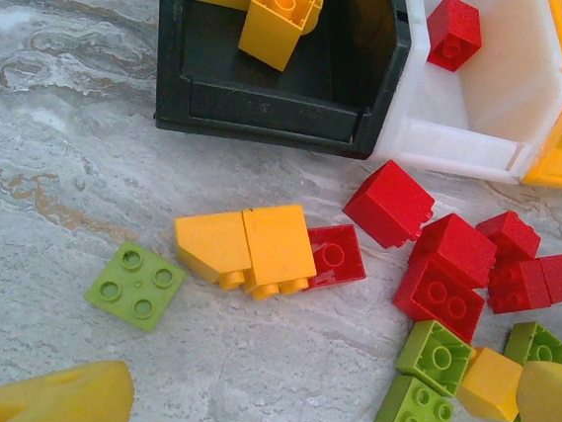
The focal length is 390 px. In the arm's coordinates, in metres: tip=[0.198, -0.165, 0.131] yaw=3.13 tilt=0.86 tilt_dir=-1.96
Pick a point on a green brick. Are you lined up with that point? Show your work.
Green brick: pixel (414, 415)
Going straight down, the gripper lands at: (233, 378)
Offset right in the picture ≈ 0.093 m
Offset up in the picture ≈ -0.019 m
Picture right, in the arm's axes = (cos(yaw), sin(yaw)) = (cos(3.13), sin(3.13)) = (-1.000, 0.012)
Picture up, in the arm's axes = (-sin(yaw), cos(yaw)) = (-0.012, -1.000)
Move = offset right × picture right + offset up × picture up = 0.093 × (-1.000, 0.012) + (-0.019) × (-0.012, -1.000) = (-0.093, 0.020) m
Goal = tip + move = (0.198, -0.165) + (-0.093, 0.020) = (0.105, -0.145) m
Length of the move = √((-0.093)² + 0.020²) = 0.095 m
Lined up (within 0.02 m)? 0.095 ≥ 0.02, so no
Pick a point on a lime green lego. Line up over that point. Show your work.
Lime green lego: pixel (137, 286)
Going straight down, the gripper lands at: (233, 378)
Offset right in the picture ≈ -0.050 m
Offset up in the picture ≈ 0.039 m
Picture right, in the arm's axes = (cos(yaw), sin(yaw)) = (cos(3.13), sin(3.13)) = (-1.000, 0.012)
Picture up, in the arm's axes = (-sin(yaw), cos(yaw)) = (-0.012, -1.000)
Move = offset right × picture right + offset up × picture up = -0.050 × (-1.000, 0.012) + 0.039 × (-0.012, -1.000) = (0.050, -0.040) m
Goal = tip + move = (0.198, -0.165) + (0.050, -0.040) = (0.248, -0.205) m
Length of the move = √(0.050² + (-0.040)²) = 0.064 m
Lined up to begin with (within 0.02 m)? 0.064 ≥ 0.02, so no
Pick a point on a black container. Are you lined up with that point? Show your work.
Black container: pixel (326, 104)
Going straight down, the gripper lands at: (233, 378)
Offset right in the picture ≈ 0.030 m
Offset up in the picture ≈ 0.141 m
Picture right, in the arm's axes = (cos(yaw), sin(yaw)) = (cos(3.13), sin(3.13)) = (-1.000, 0.012)
Picture up, in the arm's axes = (-sin(yaw), cos(yaw)) = (-0.012, -1.000)
Move = offset right × picture right + offset up × picture up = 0.030 × (-1.000, 0.012) + 0.141 × (-0.012, -1.000) = (-0.032, -0.141) m
Goal = tip + move = (0.198, -0.165) + (-0.032, -0.141) = (0.166, -0.306) m
Length of the move = √((-0.032)² + (-0.141)²) = 0.145 m
Lined up (within 0.02 m)? 0.145 ≥ 0.02, so no
